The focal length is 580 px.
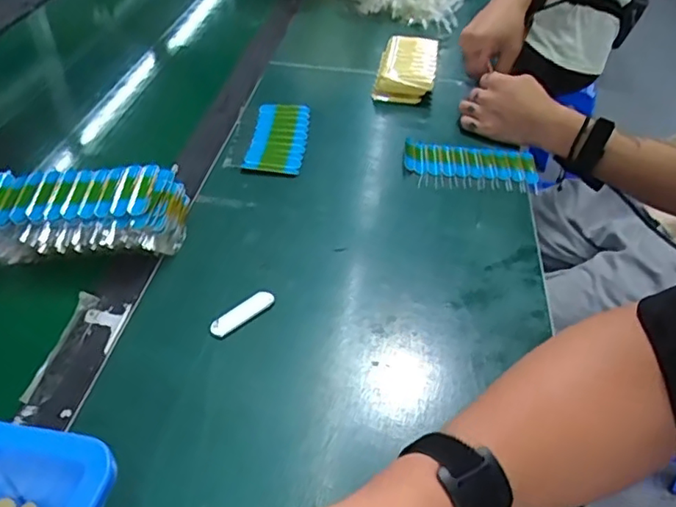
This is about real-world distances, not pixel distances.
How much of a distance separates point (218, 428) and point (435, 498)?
176 mm

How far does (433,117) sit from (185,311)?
1.400ft

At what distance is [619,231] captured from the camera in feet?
3.094

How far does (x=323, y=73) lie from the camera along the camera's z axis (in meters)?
0.844

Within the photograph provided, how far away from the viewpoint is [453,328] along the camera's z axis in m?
0.483

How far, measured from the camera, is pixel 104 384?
423mm

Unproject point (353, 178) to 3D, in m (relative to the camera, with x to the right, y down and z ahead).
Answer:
(0.017, -0.082, 0.637)

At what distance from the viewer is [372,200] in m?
0.611

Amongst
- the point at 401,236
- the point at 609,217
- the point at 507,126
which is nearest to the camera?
the point at 401,236

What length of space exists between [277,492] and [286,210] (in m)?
0.287

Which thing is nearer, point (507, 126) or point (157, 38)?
point (507, 126)

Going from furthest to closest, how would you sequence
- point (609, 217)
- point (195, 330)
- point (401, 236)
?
point (609, 217) → point (401, 236) → point (195, 330)

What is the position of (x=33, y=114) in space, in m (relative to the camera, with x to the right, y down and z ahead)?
(-1.032, -0.469, 1.969)

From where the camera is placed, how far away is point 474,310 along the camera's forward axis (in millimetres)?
501

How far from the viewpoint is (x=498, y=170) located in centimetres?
66.2

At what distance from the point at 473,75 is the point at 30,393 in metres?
0.649

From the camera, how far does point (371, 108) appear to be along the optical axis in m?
0.772

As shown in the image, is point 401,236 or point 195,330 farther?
point 401,236

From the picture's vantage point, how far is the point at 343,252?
0.549m

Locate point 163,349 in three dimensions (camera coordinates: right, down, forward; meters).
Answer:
(-0.136, 0.075, 0.454)

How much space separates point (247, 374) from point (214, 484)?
87 mm

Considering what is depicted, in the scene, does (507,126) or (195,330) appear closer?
(195,330)

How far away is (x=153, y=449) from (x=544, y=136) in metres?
0.564
